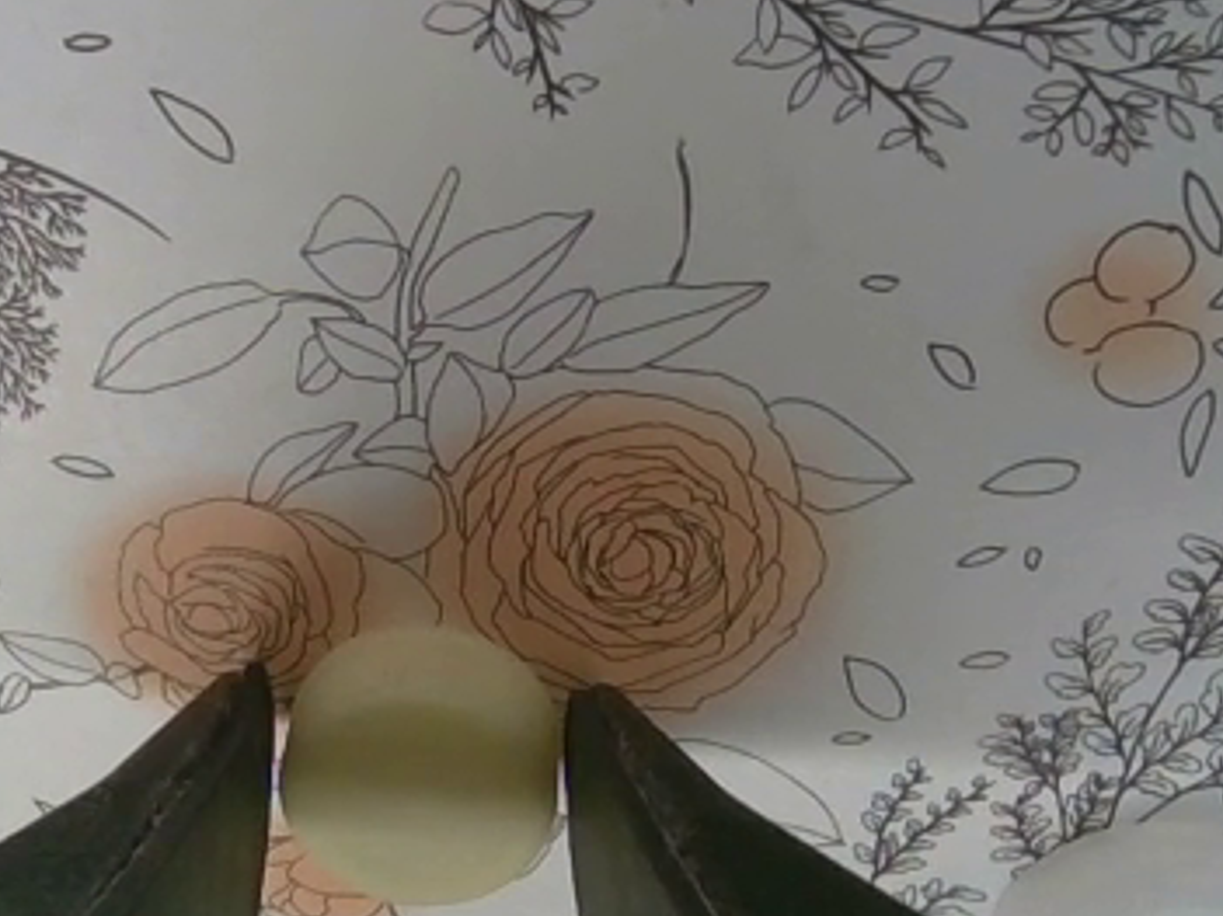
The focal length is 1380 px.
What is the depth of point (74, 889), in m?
0.087
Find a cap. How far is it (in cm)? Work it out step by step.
Pixel: (419, 761)
Endpoints: (421, 625), (421, 903)
Span in the image = 903 - 625 = 278 px
True span ≈ 3.1 cm
Distance from the camera = focal length × true span / span in the image = 1380 × 3.1 / 278 = 15.4 cm
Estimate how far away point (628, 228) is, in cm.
12.3
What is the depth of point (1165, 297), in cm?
12.2
